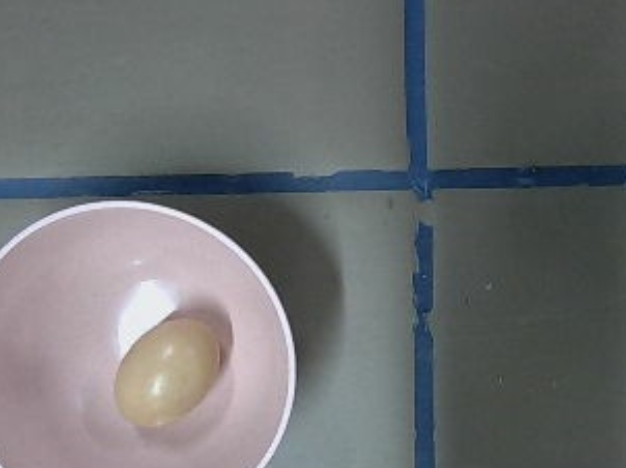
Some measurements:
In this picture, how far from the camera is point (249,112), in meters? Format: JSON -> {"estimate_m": 0.481}
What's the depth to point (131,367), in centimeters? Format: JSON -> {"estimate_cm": 45.8}
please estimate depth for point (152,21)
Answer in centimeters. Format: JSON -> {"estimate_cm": 48.0}
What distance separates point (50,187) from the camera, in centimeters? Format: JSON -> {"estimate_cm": 49.1}
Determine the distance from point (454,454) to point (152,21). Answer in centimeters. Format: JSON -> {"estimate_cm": 26.6}
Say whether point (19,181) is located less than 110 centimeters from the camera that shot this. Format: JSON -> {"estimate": true}
